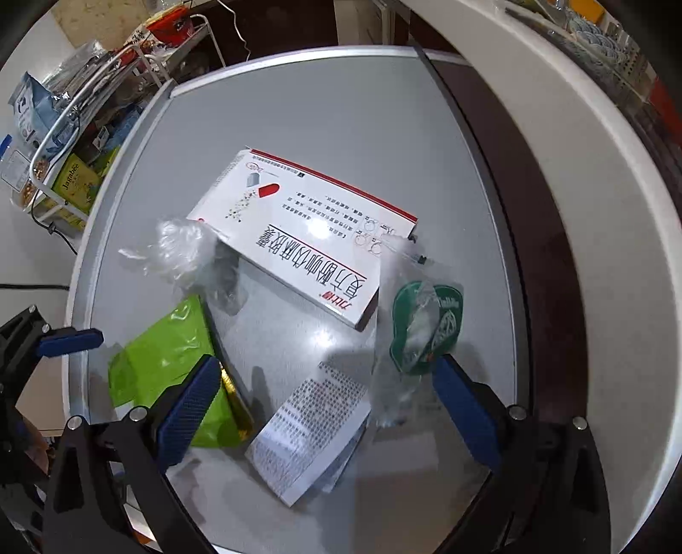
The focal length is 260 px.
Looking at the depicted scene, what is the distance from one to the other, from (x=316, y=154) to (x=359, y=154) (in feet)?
0.11

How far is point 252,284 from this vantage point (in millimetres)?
158

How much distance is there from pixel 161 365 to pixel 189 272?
60 millimetres

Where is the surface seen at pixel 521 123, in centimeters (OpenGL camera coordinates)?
(9.3, 7.9, -8.3)

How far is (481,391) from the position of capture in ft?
0.24

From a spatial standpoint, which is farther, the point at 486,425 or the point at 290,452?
the point at 290,452

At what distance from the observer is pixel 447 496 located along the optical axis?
0.11m

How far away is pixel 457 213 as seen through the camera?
15.7cm

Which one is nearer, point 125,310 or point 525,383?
point 525,383

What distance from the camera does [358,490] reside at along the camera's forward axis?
0.384 feet

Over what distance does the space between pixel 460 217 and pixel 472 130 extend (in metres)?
0.09

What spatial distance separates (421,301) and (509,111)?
114 mm

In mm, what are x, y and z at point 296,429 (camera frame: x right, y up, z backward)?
(-15, -67, -111)

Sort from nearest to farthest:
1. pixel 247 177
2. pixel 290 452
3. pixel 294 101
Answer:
pixel 290 452 < pixel 247 177 < pixel 294 101

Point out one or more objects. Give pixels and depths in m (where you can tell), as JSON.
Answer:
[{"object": "crumpled clear plastic wrap", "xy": [188, 256]}, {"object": "folded printed leaflet", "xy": [311, 431], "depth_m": 0.111}, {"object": "white medicine box", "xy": [299, 239], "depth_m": 0.140}, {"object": "green label", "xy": [422, 324], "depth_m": 0.099}]

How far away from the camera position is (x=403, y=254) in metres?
0.11

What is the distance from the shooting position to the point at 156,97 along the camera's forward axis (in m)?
0.24

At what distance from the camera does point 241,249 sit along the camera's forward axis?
0.469ft
